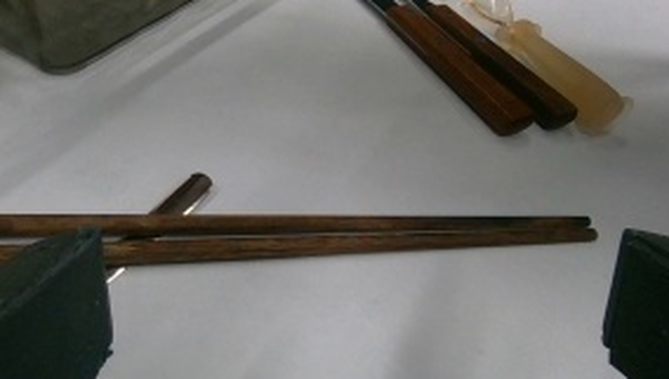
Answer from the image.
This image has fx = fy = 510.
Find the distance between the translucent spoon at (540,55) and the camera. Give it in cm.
26.1 centimetres.
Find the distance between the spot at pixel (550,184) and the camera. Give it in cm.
21.2 centimetres.
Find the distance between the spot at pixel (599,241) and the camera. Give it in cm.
19.4 centimetres.
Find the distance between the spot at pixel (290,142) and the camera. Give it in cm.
20.3 centimetres.
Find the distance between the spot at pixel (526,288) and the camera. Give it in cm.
17.3 centimetres.
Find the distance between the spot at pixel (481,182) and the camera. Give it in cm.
20.6 centimetres.
